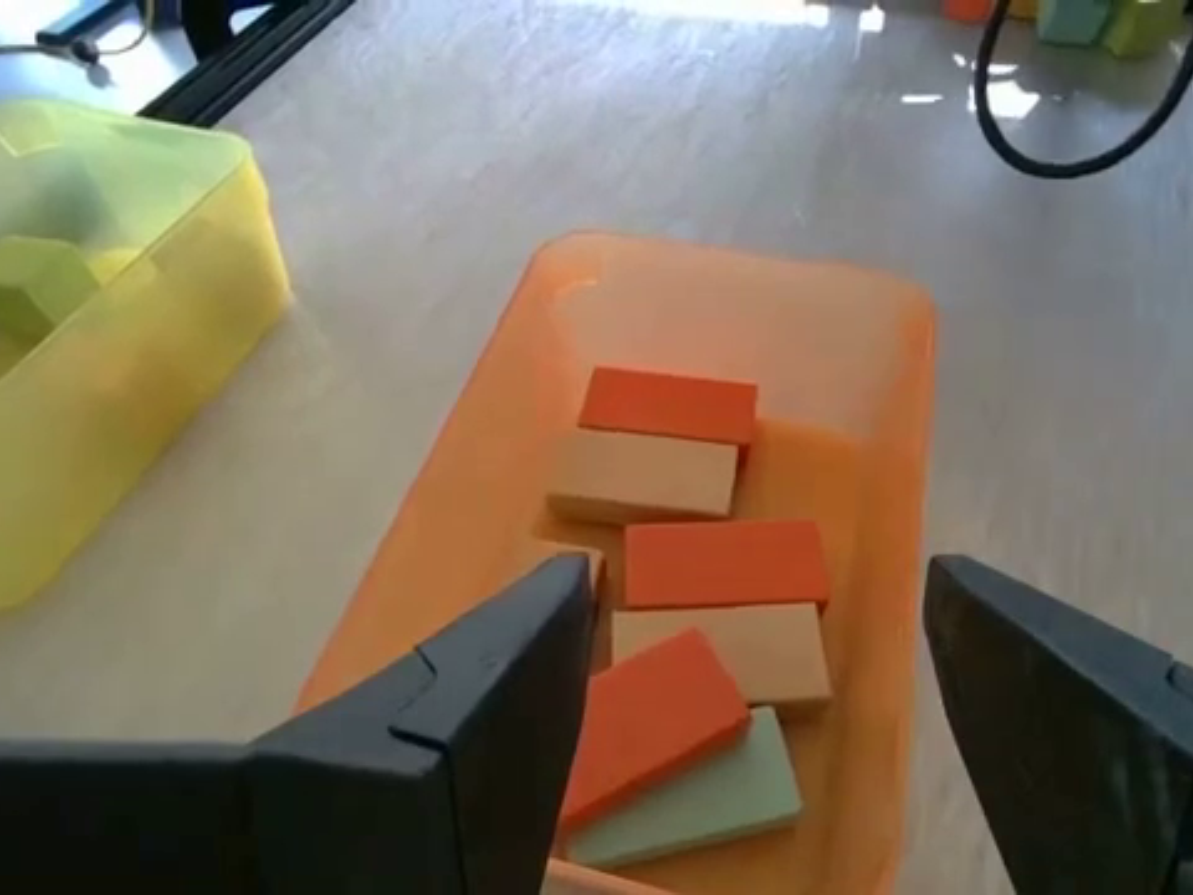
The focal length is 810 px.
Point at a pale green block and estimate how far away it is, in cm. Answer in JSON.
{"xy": [731, 799], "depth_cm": 20.0}
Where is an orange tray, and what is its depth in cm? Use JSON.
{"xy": [813, 331], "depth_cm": 26.6}
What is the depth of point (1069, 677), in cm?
7.1
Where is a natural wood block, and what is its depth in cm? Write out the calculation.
Location: (632, 476)
Opposite edges: (554, 472), (732, 488)
Apparent size = √((732 - 554)² + (488 - 472)²) = 179 px
Actual size ≈ 5.8 cm
Depth = focal length × actual size / apparent size = 810 × 5.8 / 179 = 26.2 cm
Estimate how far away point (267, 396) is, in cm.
31.1
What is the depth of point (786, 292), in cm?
25.7
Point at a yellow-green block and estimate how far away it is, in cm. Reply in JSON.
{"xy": [28, 282], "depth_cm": 30.3}
